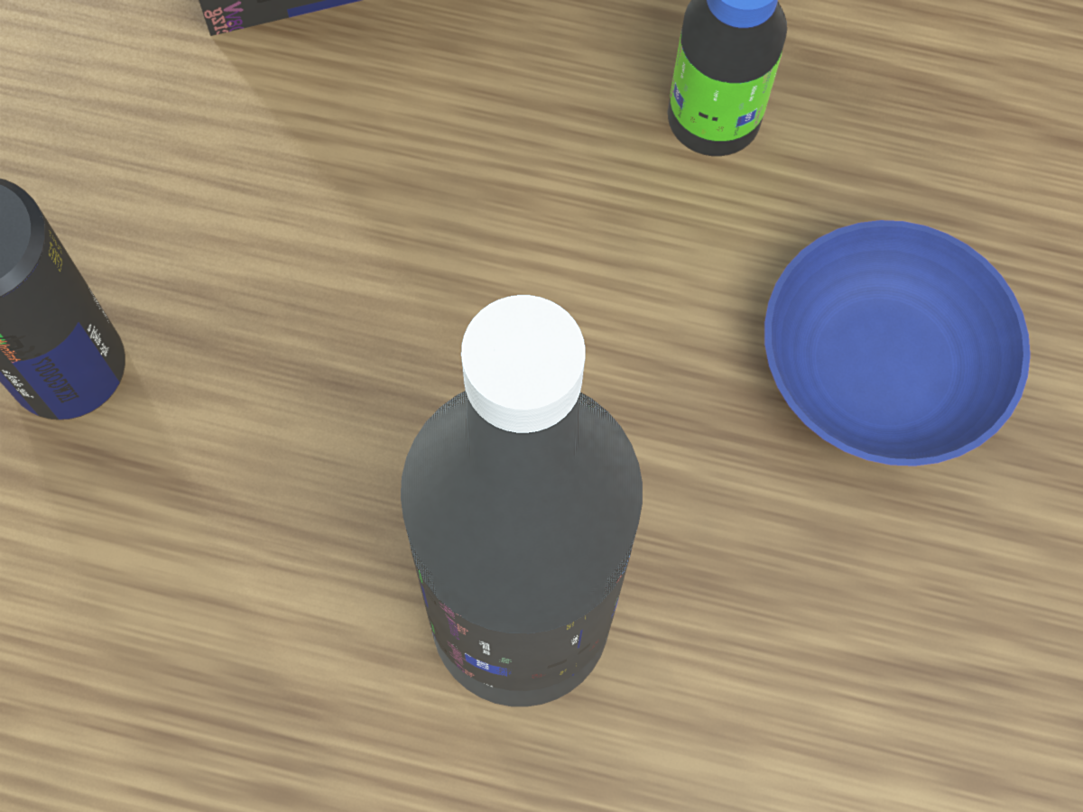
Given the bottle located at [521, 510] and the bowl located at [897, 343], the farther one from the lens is the bowl.
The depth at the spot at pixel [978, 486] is 68.1cm.
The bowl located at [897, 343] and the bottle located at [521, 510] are 31.8cm apart.
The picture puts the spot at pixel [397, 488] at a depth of 67.7cm.
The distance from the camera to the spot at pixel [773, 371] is 66.7cm.
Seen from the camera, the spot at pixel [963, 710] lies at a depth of 64.7cm.
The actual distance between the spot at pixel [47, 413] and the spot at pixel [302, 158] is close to 16.9cm.
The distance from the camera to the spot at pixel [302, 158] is 73.2cm.
